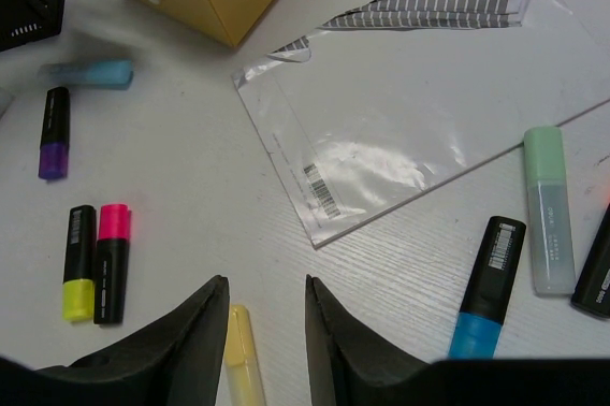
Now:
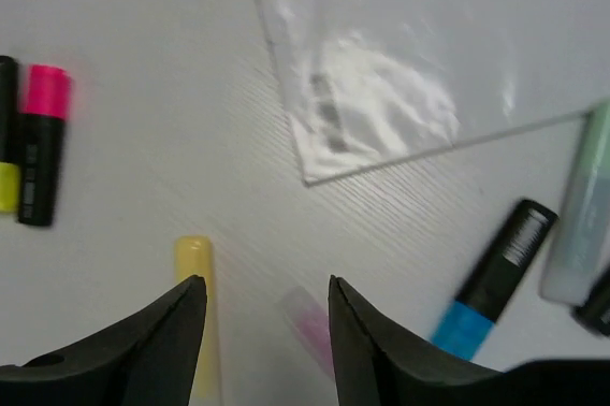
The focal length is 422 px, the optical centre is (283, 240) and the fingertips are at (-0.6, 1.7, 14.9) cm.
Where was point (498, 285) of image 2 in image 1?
[492, 290]
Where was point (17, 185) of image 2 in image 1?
[94, 295]
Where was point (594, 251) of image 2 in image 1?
[564, 242]
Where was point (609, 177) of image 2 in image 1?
[554, 183]
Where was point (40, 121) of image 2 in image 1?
[109, 243]
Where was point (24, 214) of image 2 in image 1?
[100, 315]
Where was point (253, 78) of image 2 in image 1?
[261, 180]
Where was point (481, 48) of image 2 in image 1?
[423, 120]
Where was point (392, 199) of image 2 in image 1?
[385, 243]
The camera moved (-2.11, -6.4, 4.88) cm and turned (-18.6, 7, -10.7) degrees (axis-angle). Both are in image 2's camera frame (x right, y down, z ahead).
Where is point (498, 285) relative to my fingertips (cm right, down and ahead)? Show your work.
Same point in image 1: (492, 290)
Lens distortion: small
With the camera's turn undone = (492, 290) rotated by (18.6, -7, 10.7) degrees = (432, 185)
Disparity in y = 185 - 285 = -100 px
Pixels from centre = 185 - 240 = -55 px
Depth = (focal length × move down - pixels from centre × move ahead) / disparity = (422 × (-6.4) - (-55) × 4.88) / (-100) = (-2700.8 - (-268.4)) / (-100) = -2432.4 / (-100) = 24.3 cm
Right of the camera = (x - centre x) × depth / focal length = (498 - 283) × 24.3 / 422 = 12.4 cm
Down from the camera = (y - centre y) × depth / focal length = (285 - 240) × 24.3 / 422 = 2.6 cm
From the fingertips = (right, down, depth) - fingertips = (12.4, 2.6, 24.3) - (-0.6, 1.7, 14.9) = (13.0, 0.9, 9.4) cm
Is that point where the fingertips would close? no
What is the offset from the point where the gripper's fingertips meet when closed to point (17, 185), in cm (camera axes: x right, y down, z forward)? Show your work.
Same point in image 1: (94, 295)
Lens distortion: small
With the camera's turn undone = (94, 295) rotated by (18.6, -7, 10.7) degrees = (28, 111)
Disparity in y = 111 - 185 = -74 px
Pixels from centre = 111 - 240 = -129 px
Depth = (focal length × move down - pixels from centre × move ahead) / disparity = (422 × (-6.4) - (-129) × 4.88) / (-74) = (-2700.8 - (-629.52)) / (-74) = -2071.28 / (-74) = 28.0 cm
Right of the camera ≈ -17.9 cm
Down from the camera ≈ -3.7 cm
From the fingertips = (right, down, depth) - fingertips = (-17.9, -3.7, 28.0) - (-0.6, 1.7, 14.9) = (-17.3, -5.4, 13.1) cm
Is that point where the fingertips would close? no
